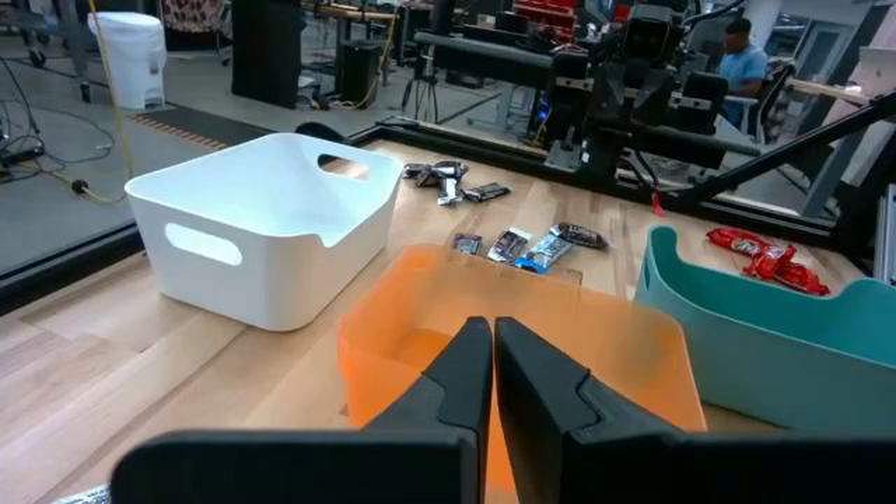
Measure the gap from the fingertips to the orange tray at column 443, row 286.
22.4 centimetres.

